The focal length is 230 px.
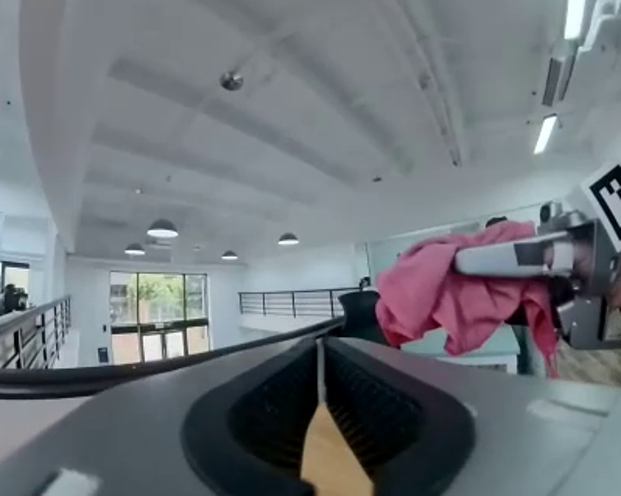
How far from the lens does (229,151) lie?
4045 mm

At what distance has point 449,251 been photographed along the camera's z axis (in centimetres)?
19.3

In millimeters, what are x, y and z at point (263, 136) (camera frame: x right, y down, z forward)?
(-803, -1877, 3657)

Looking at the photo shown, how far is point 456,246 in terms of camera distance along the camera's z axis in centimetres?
19.3

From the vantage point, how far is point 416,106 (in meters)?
3.008

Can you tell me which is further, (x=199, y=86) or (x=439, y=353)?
(x=199, y=86)

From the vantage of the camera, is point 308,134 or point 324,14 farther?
point 308,134

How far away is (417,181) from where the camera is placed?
5104 mm

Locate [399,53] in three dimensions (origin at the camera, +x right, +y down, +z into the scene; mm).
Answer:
(910, -2016, 1872)

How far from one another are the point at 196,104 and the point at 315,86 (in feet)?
5.434

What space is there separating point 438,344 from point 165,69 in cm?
389.4

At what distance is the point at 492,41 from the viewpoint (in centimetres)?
161.6

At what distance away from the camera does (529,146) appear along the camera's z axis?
3616 mm

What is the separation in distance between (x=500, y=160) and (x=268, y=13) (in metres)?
5.177

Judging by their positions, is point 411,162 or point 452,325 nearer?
point 452,325

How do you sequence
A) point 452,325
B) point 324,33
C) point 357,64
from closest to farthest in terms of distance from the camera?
point 452,325 < point 324,33 < point 357,64

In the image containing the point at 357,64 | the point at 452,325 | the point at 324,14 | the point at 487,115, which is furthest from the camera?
the point at 487,115

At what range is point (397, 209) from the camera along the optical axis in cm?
537.1

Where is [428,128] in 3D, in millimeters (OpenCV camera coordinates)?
(2082, -2100, 3530)

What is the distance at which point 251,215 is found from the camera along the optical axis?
22.138 feet

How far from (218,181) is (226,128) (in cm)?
161.7

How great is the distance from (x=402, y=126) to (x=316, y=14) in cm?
246.6

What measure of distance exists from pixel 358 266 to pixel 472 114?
420.2 centimetres
